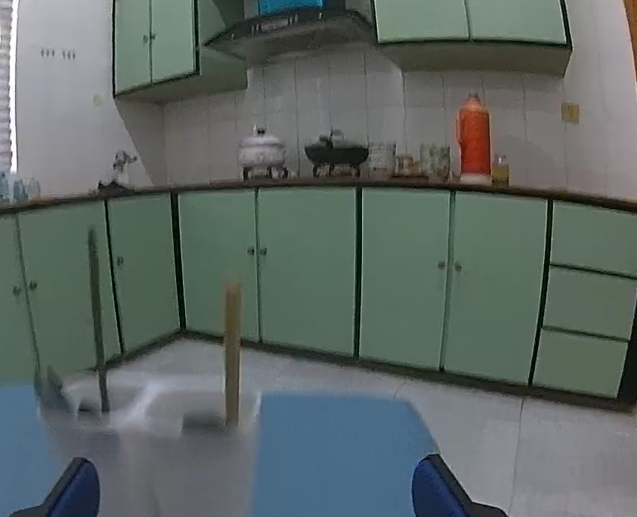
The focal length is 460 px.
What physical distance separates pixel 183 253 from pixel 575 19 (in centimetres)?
226.5

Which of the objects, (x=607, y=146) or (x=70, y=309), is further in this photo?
(x=607, y=146)

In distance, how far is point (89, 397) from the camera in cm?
28.8

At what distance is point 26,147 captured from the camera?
187.8 cm

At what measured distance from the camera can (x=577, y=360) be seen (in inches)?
58.41

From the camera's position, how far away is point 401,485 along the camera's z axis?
1.218ft

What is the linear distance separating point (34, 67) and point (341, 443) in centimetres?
234.7

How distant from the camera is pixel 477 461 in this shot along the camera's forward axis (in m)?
1.203

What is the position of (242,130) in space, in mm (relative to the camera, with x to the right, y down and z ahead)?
(-415, -743, 2558)

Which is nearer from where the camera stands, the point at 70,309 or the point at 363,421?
the point at 363,421

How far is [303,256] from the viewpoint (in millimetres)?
1909

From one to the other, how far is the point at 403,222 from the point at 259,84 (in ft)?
4.282

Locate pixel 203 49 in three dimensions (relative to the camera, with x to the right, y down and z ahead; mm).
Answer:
(-539, -1082, 2126)

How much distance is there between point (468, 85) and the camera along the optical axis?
2017 mm

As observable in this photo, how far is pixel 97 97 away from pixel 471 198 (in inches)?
78.86

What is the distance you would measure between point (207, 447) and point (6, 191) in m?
2.096

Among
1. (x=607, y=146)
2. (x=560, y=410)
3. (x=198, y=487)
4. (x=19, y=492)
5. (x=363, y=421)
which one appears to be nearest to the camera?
(x=198, y=487)

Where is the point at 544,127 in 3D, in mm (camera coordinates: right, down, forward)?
(1050, -635, 1897)

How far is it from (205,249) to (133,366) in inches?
25.10

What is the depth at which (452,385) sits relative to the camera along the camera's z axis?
5.645 ft

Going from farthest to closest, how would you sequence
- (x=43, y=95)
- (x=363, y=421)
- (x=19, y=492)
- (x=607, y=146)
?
(x=43, y=95) > (x=607, y=146) > (x=363, y=421) > (x=19, y=492)

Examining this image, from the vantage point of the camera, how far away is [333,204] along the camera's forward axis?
181.7 centimetres

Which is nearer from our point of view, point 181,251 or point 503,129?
point 503,129
